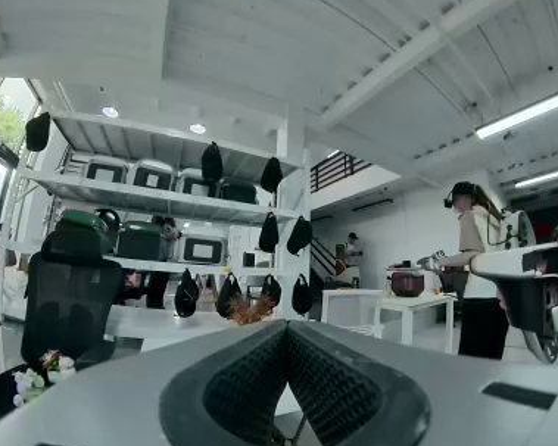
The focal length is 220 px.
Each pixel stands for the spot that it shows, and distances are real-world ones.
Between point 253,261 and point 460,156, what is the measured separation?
141.66 inches

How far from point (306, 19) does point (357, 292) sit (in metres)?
2.140

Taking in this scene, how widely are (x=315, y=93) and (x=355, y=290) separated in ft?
6.722

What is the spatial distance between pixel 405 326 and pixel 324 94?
2.410 metres

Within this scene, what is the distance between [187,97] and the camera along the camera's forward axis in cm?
194.1

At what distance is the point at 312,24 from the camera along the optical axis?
1.418m

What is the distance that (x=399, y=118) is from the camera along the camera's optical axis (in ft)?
8.144

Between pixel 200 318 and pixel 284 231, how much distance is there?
1.010 metres

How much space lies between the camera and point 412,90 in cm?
199.2

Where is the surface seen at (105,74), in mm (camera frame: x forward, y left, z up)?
(1549, 1660, 1406)

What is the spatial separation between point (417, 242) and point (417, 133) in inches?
94.42

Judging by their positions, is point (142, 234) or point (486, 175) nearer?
point (142, 234)

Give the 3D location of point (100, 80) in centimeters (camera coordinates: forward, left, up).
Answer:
(155.0, 170.0, 134.8)

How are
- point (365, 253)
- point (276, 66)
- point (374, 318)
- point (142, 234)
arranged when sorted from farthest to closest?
point (365, 253) > point (276, 66) > point (374, 318) > point (142, 234)

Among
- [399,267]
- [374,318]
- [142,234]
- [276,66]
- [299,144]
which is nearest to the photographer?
[142,234]

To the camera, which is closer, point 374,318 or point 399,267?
point 374,318

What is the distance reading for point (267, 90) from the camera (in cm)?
220.3

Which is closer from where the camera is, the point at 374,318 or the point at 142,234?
the point at 142,234

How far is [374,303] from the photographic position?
4.962 feet

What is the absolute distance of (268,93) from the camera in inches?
88.50

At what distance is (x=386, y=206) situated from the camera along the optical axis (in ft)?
15.925

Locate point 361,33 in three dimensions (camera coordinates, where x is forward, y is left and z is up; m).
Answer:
(1.446, -0.690, 1.590)

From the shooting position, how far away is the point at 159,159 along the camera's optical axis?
166.4 centimetres
